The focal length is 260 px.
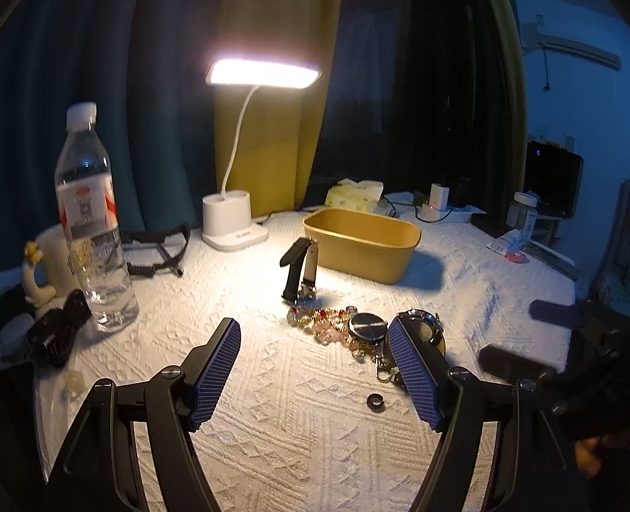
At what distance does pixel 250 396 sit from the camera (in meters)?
0.173

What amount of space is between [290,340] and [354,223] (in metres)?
0.257

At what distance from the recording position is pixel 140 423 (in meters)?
0.128

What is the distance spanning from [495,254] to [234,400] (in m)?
0.501

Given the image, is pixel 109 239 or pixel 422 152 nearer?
pixel 109 239

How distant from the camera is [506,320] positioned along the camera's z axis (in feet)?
0.827

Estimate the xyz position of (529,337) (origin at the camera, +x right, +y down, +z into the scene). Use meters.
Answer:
(0.261, 0.101, 0.220)

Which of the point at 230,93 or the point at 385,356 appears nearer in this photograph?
the point at 385,356

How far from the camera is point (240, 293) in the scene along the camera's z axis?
29.5 centimetres

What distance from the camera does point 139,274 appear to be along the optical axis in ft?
0.960

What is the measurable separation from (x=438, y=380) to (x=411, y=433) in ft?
0.395

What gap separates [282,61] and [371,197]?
1.099 ft

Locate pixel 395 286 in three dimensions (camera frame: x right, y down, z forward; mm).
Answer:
(106, 40, 325)

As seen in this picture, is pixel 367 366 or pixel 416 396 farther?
pixel 367 366

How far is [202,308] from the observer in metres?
0.262

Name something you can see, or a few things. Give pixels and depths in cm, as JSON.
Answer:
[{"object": "beaded jewelry", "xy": [330, 323], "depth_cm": 24.5}]

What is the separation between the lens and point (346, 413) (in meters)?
0.164

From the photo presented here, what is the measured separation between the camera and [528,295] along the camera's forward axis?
0.977 ft
